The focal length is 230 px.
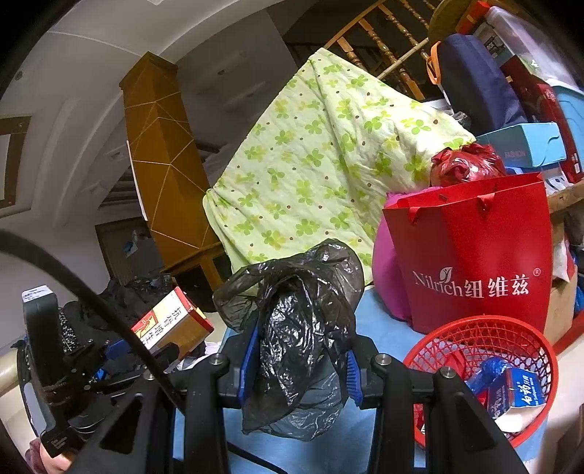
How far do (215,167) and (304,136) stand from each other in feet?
10.76

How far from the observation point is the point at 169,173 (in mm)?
1158

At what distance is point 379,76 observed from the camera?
946mm

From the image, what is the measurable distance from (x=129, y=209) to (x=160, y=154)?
3.76 metres

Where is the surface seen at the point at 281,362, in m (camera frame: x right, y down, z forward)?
(-0.006, 0.046, 0.088)

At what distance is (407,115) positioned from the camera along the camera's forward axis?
610 millimetres

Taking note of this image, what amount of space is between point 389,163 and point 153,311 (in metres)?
0.81

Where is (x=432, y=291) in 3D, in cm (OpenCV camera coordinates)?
(26.9, 6.8, 37.8)

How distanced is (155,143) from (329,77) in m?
1.15

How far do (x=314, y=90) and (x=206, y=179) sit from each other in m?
0.96

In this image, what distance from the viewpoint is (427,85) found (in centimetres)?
91.9

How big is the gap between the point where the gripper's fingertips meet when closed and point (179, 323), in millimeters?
129

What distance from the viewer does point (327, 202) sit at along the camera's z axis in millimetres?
1164

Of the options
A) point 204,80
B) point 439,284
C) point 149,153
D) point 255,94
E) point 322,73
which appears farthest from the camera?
point 255,94

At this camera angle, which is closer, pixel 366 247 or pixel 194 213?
pixel 366 247

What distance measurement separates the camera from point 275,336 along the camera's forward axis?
92 millimetres

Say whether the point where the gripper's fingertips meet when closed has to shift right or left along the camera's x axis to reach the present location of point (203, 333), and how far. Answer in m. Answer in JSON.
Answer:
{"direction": "left", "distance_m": 0.099}

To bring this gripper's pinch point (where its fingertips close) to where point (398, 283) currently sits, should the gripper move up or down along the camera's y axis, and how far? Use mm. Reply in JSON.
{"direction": "down", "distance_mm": 35}

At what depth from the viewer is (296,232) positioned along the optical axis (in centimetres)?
122.2

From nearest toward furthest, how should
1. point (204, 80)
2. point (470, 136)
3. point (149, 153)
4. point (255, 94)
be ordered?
point (470, 136)
point (149, 153)
point (204, 80)
point (255, 94)

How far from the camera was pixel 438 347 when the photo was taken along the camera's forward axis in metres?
0.28

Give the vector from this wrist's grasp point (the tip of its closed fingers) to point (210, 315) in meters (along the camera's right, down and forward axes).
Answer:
(-0.492, 0.303, 1.062)

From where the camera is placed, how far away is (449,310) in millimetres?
349

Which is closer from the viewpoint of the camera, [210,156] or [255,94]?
[255,94]

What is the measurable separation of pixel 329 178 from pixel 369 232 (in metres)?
0.36

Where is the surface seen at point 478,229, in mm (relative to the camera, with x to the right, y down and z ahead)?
(261, -38, 239)

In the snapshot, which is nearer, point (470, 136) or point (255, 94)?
point (470, 136)
